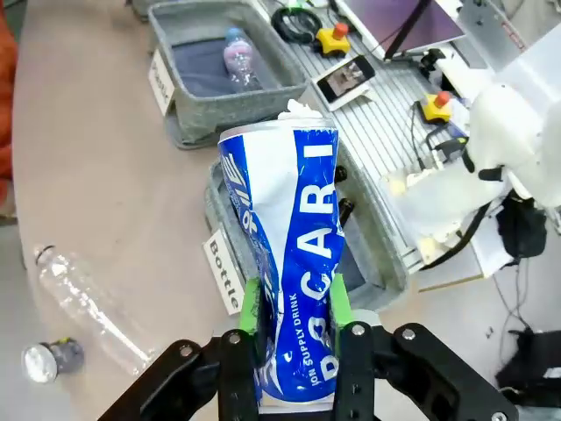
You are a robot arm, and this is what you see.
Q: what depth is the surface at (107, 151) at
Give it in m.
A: Approximately 0.475 m.
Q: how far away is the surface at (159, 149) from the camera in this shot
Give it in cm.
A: Its depth is about 49.9 cm.
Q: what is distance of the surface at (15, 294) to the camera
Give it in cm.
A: 103.8 cm from the camera.
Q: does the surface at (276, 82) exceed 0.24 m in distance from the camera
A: yep
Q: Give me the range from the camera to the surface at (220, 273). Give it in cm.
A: 43.4 cm from the camera.
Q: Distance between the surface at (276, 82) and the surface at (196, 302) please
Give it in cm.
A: 42.1 cm or so.
